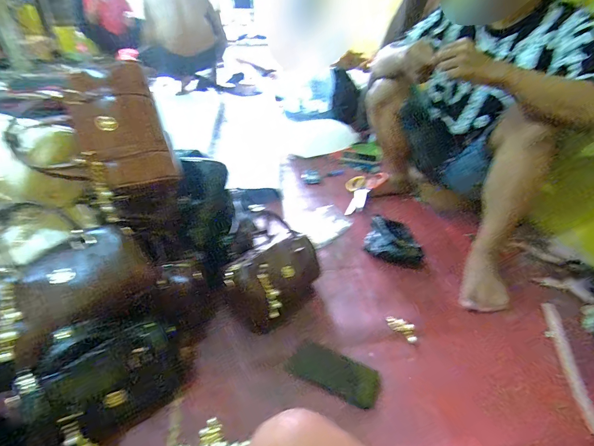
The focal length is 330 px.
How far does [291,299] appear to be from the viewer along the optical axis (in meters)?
0.717

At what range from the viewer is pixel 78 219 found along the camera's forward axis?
0.629 m

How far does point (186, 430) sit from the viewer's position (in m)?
0.583

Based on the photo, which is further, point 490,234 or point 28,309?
point 490,234

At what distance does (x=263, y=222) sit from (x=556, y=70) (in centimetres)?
83.2

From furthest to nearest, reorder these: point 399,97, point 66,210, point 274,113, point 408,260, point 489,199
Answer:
1. point 274,113
2. point 489,199
3. point 399,97
4. point 408,260
5. point 66,210

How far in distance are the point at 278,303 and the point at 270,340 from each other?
0.245 feet

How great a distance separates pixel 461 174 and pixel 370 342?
660 mm

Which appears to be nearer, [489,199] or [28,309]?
[28,309]

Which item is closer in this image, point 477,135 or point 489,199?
point 477,135

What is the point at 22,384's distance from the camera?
1.584ft

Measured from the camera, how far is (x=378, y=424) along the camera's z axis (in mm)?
610

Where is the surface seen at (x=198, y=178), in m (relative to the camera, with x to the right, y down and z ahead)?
(-0.235, -0.104, 0.783)

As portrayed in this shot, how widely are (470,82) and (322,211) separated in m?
0.605

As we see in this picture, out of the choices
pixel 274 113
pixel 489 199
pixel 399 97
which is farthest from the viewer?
pixel 274 113

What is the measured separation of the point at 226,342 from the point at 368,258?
48.0 centimetres

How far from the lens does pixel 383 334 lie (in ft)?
2.677

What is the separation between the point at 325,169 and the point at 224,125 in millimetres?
920

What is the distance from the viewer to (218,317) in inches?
26.24

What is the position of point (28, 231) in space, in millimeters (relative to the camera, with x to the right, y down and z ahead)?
(-478, 15, 587)

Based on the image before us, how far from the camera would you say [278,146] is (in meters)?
1.877

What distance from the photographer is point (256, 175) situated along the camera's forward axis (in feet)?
6.061

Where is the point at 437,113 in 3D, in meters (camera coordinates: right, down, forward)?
(0.473, -0.368, 1.112)
